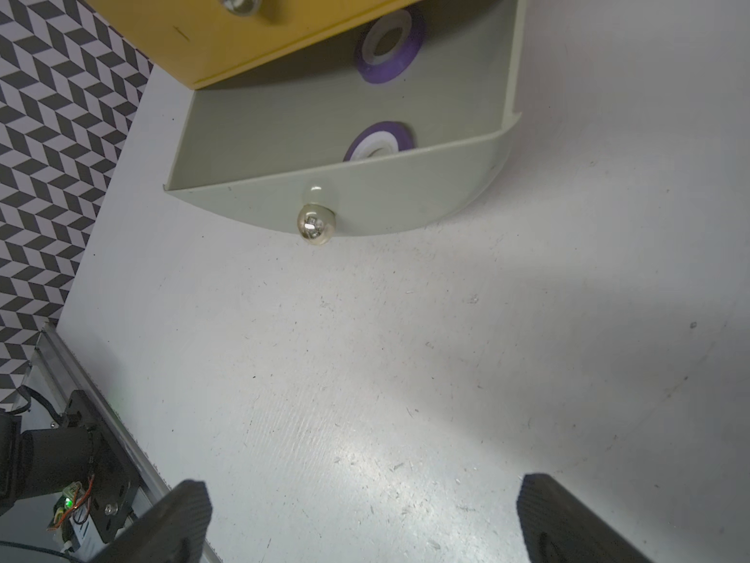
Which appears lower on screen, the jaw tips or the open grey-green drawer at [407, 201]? In the photo, the jaw tips appear lower than the open grey-green drawer at [407, 201].
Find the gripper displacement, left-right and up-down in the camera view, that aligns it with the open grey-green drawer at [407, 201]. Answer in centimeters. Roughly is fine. Adjust 3 centimeters to the right and 6 centimeters up.
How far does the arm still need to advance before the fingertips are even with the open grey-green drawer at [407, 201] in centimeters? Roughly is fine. Around 10 centimeters forward.
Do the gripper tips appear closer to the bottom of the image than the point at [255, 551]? No.
